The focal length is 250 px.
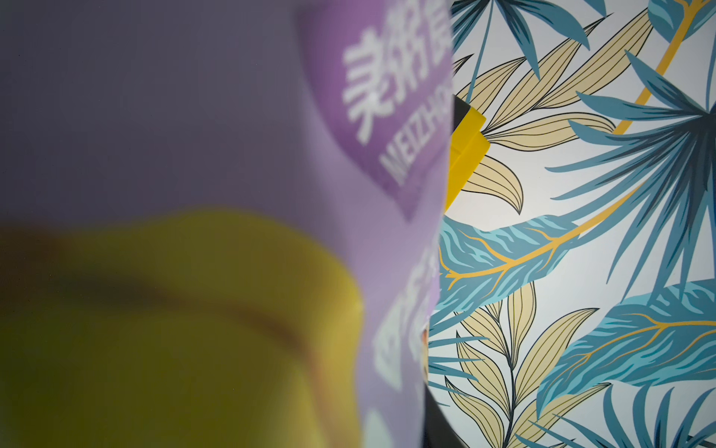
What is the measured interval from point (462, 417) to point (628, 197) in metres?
0.580

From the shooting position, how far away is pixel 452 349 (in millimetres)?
609

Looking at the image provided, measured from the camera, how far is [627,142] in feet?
1.494

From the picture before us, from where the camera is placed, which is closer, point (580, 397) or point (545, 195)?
point (545, 195)

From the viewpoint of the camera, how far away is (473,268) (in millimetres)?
563

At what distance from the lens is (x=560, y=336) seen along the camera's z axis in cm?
54.4

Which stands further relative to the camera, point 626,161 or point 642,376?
point 642,376

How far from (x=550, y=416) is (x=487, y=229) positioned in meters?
0.440

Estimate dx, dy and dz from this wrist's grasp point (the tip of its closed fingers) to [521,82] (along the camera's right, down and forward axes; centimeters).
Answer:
(32.2, -29.6, 38.3)

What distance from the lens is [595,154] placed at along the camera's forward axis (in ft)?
1.541

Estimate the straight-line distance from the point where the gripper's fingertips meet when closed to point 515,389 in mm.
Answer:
701

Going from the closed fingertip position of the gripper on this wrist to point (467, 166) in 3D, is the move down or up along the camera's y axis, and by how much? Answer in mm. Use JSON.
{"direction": "up", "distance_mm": 116}

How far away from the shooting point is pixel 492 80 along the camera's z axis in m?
0.489

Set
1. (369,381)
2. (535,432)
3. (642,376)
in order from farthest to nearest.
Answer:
(535,432) → (642,376) → (369,381)

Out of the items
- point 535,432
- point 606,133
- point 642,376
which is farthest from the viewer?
point 535,432

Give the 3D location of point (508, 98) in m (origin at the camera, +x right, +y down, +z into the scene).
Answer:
(0.304, -0.221, 0.488)

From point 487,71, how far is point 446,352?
1.918ft

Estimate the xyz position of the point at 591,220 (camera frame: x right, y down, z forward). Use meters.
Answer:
(0.470, -0.001, 0.491)

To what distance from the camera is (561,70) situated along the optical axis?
45.9cm

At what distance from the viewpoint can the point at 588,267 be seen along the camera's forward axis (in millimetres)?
507

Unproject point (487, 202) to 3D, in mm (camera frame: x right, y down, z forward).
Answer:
(288, -36, 531)

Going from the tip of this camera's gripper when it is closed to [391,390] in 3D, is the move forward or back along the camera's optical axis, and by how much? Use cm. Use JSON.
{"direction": "back", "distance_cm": 4.2}

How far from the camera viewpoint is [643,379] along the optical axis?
521mm

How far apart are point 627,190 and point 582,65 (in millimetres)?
231

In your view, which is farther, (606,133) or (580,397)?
(580,397)

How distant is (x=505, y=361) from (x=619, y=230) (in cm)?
34.3

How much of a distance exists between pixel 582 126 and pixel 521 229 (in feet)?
0.673
